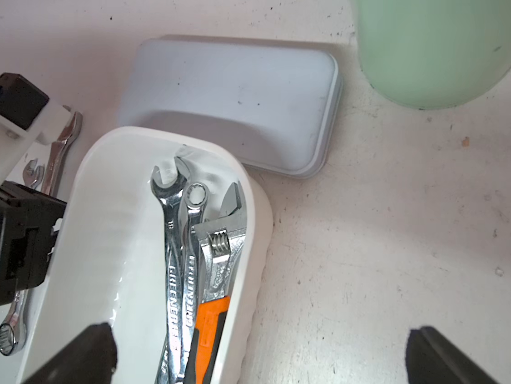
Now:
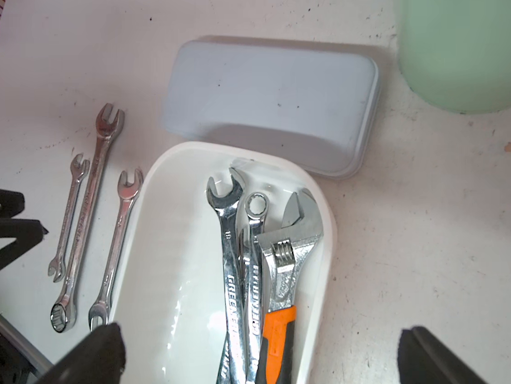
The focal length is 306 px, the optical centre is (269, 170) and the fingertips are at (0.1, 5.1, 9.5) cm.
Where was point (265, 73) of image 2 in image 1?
[225, 70]
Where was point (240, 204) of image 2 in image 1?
[183, 194]
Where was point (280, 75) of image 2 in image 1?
[240, 72]
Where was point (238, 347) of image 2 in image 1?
[176, 340]
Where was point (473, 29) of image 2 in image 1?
[422, 15]
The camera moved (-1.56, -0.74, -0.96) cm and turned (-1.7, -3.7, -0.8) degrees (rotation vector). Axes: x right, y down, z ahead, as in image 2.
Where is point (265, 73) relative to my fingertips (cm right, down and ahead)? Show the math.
In image 1: (225, 70)
Lens distortion: small
Corrected for the turn = (225, 70) rotated by (1.7, 3.7, 0.8) degrees = (246, 60)
Shift in x = 246 - 265 = -19 px
Pixels from centre = 246 - 269 = -23 px
Depth = (focal length * move right - pixels from centre * move ahead) / shift = (306 * (-1.56) - (-23) * (-0.96)) / (-19) = (-477.36 - 22.08) / (-19) = -499.44 / (-19) = 26.3 cm
Right of the camera: about -0.3 cm
Down from the camera: about -7.8 cm
From the fingertips = (right, down, depth) - fingertips = (-0.3, -7.8, 26.3) - (0.1, 5.1, 9.5) = (-0.4, -12.9, 16.8) cm
Between the fingers? no
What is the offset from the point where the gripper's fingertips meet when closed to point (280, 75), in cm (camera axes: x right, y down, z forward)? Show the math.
In image 1: (240, 72)
Lens distortion: small
Corrected for the turn = (240, 72) rotated by (1.7, 3.7, 0.8) degrees = (261, 62)
Shift in x = 261 - 280 = -19 px
Pixels from centre = 261 - 269 = -8 px
Depth = (focal length * move right - pixels from centre * move ahead) / shift = (306 * (-1.56) - (-8) * (-0.96)) / (-19) = (-477.36 - 7.68) / (-19) = -485.04 / (-19) = 25.5 cm
Right of the camera: about 0.9 cm
Down from the camera: about -7.4 cm
From the fingertips = (right, down, depth) - fingertips = (0.9, -7.4, 25.5) - (0.1, 5.1, 9.5) = (0.8, -12.5, 16.0) cm
Between the fingers? no
